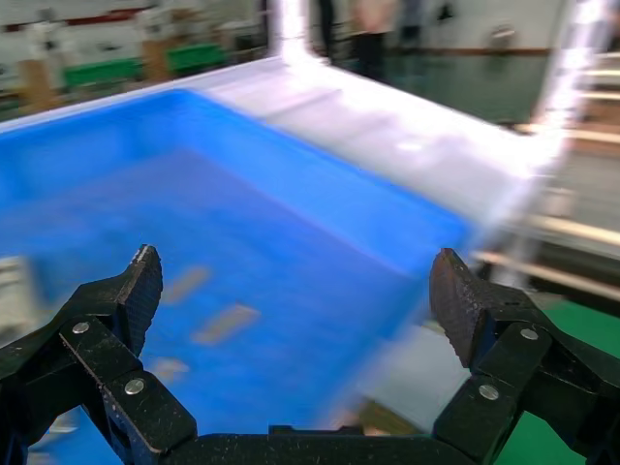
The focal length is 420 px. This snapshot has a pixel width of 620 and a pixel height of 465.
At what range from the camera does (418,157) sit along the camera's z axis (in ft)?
1.797

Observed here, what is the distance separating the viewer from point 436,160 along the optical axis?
1.765 feet

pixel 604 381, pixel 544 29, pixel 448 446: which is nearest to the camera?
pixel 448 446

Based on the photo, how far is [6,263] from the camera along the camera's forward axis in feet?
0.955

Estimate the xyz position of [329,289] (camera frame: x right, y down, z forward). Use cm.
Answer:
(1.5, 4.4, 32.9)

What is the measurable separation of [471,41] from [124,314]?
16.466 ft

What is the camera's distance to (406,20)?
13.781ft

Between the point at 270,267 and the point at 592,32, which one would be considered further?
the point at 592,32

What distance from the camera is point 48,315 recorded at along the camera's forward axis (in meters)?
0.275

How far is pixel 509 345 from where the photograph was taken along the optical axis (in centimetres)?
10.3

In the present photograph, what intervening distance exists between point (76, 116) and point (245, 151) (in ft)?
0.551

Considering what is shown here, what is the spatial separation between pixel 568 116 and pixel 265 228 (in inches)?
16.46

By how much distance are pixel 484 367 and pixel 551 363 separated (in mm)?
24

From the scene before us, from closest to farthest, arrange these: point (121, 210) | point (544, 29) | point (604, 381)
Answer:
1. point (604, 381)
2. point (121, 210)
3. point (544, 29)

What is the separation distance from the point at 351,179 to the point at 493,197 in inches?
7.40

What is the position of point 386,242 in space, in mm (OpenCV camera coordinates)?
(62, 9, 358)

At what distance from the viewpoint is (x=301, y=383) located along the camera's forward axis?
0.856 feet

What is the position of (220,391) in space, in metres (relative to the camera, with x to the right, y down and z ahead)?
(-0.055, 0.097, 0.251)

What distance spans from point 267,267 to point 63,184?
0.228 m

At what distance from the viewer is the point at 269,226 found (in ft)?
1.249

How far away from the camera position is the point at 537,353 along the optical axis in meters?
0.102

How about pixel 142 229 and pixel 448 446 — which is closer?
pixel 448 446

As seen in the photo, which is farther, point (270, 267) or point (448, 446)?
point (270, 267)
